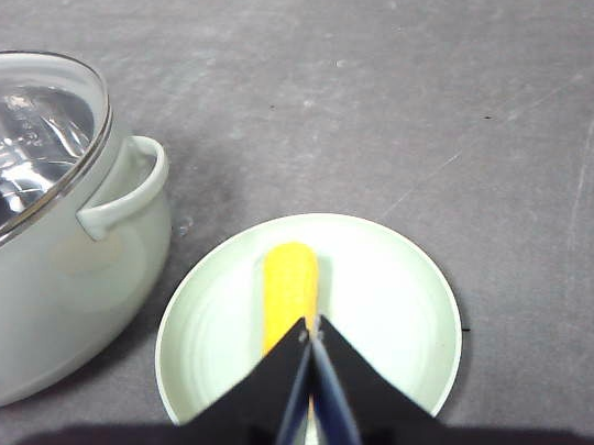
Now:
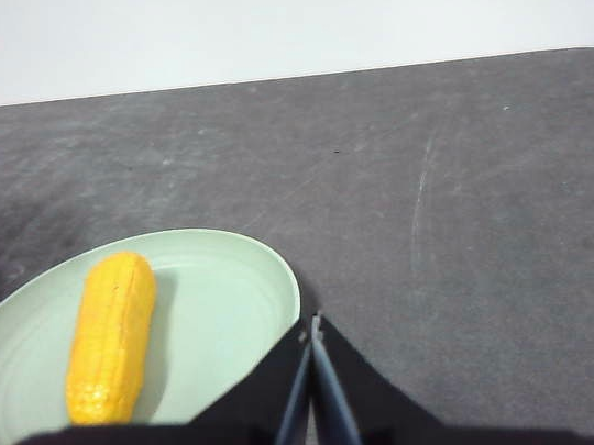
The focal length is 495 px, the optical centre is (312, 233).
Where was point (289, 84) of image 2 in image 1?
[434, 2]
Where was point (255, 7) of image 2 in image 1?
out of view
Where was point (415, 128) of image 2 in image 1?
[578, 96]
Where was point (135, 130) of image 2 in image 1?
[271, 51]
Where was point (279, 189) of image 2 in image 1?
[426, 162]
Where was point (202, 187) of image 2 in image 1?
[346, 145]
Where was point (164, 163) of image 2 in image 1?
[305, 104]
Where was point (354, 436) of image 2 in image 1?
on the gripper
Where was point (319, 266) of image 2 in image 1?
[468, 271]
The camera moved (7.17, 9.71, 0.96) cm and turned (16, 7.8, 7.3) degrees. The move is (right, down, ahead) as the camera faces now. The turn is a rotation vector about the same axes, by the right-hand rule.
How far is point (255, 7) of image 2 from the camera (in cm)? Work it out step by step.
Same point in image 1: out of view, so can't triangulate
Estimated depth ~ 70.7 cm
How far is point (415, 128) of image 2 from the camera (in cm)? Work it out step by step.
Same point in image 1: (578, 96)
Lens distortion: small
Corrected for the turn = (578, 96) rotated by (-16, -7.8, -7.3) degrees = (479, 216)
Shift in y = 216 - 128 = 88 px
Pixels from centre = 216 - 233 = -17 px
Depth = (focal length * move down - pixels from centre * move ahead) / shift = (495 * 9.71 - (-17) * 0.96) / 88 = (4806.45 - (-16.32)) / 88 = 4822.77 / 88 = 54.8 cm
